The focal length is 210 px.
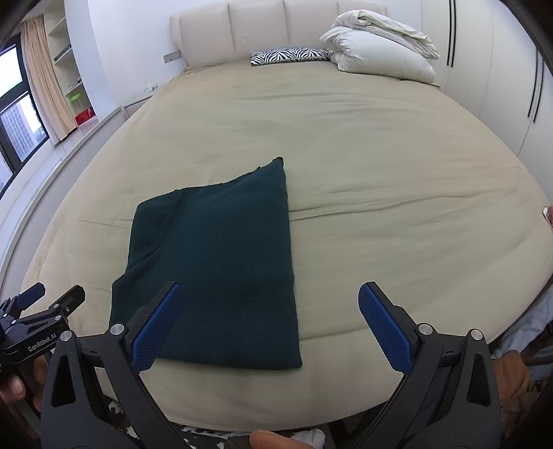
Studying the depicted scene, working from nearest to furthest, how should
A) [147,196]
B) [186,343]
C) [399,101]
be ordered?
[186,343] → [147,196] → [399,101]

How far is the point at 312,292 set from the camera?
234mm

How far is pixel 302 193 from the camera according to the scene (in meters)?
0.333

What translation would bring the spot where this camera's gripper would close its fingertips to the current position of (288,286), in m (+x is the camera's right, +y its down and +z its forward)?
(0.013, 0.023, 0.090)

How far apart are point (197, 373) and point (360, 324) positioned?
0.185m

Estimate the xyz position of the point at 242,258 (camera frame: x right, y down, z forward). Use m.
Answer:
(-0.037, 0.032, 0.239)

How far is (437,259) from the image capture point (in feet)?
0.774

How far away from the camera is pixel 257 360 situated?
178 millimetres

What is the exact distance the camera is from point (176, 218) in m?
0.296

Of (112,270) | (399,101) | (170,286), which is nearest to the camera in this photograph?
(170,286)

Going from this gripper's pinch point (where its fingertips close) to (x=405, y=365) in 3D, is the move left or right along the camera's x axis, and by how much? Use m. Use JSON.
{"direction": "right", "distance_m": 0.049}

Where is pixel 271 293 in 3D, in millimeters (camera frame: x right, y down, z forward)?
(-4, 66, 215)

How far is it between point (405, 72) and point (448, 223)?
40.76 inches

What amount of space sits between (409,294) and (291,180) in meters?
0.253

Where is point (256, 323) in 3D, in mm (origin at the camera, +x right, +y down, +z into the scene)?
(-19, 94, 199)

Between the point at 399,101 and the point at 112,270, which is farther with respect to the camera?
the point at 399,101

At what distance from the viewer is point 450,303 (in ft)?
0.643

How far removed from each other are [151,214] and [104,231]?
0.150 m

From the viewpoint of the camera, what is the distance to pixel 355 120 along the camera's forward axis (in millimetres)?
478

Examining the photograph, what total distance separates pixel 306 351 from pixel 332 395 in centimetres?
5.7

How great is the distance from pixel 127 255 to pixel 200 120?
482mm

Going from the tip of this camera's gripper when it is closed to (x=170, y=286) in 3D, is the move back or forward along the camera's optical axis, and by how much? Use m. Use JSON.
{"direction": "back", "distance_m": 0.026}

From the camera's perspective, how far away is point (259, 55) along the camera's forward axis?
1109 millimetres

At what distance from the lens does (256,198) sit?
11.40 inches

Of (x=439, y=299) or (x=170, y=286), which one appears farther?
(x=439, y=299)

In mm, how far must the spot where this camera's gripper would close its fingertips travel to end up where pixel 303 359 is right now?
115

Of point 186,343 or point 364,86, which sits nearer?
point 186,343
